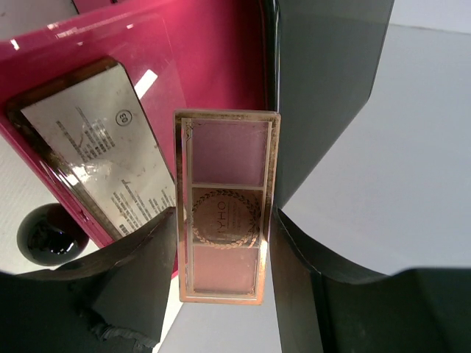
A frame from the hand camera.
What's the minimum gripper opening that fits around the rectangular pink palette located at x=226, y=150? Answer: 1.7 in.
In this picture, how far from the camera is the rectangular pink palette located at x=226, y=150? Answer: 5.0 in.
